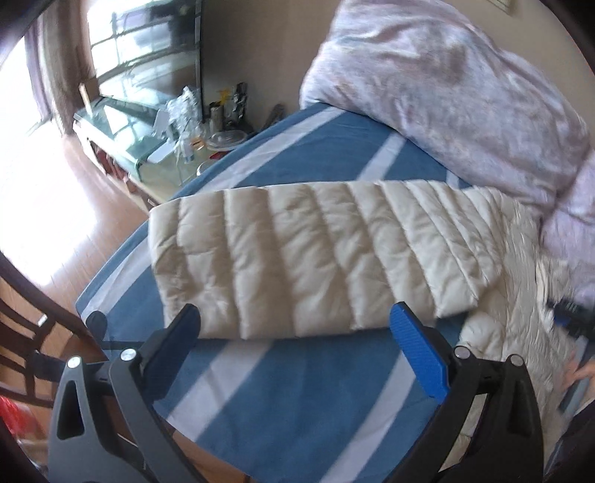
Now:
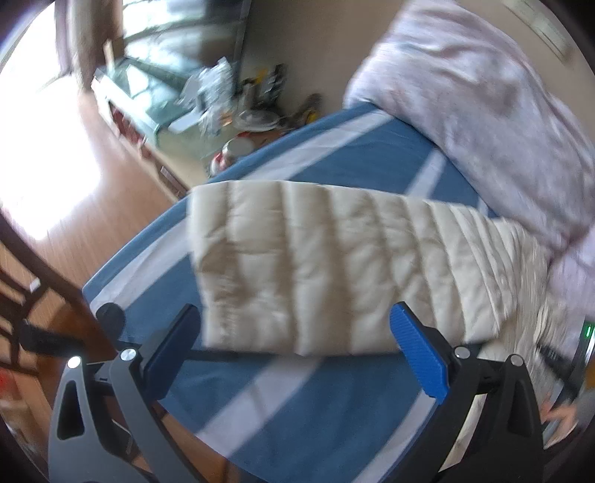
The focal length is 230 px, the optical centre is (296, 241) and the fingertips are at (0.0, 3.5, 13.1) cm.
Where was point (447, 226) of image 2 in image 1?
[401, 202]
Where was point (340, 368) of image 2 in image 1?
[292, 351]
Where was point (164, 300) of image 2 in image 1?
[135, 302]
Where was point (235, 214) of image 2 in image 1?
[182, 224]
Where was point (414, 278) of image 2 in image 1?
[361, 257]
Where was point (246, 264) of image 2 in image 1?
[191, 262]
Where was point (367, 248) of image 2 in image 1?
[303, 235]
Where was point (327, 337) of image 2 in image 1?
[266, 320]
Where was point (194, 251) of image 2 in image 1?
[152, 258]
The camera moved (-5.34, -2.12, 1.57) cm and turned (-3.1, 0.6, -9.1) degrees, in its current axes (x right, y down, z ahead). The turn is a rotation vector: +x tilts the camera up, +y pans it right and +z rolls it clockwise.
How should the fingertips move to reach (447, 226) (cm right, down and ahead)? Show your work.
Same point in image 1: (401, 202)
Lens distortion: too large to triangulate
Depth: about 23.1 cm
Right of the camera: about 18.0 cm
Down from the camera: about -1.8 cm
From the fingertips = (right, down, depth) - fingertips = (18.0, -1.8, 23.1) - (0.0, 3.5, 13.1) = (18.0, -5.3, 10.0) cm
Between the fingers? no
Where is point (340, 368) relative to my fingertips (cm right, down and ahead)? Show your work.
Same point in image 1: (292, 351)
Lens distortion: too large to triangulate
Depth: about 15.5 cm
Right of the camera: about 3.4 cm
Down from the camera: about 9.8 cm
From the fingertips = (right, down, depth) - fingertips = (3.4, 9.8, 15.5) - (0.0, 3.5, 13.1) = (3.4, 6.3, 2.4) cm
Between the fingers? no
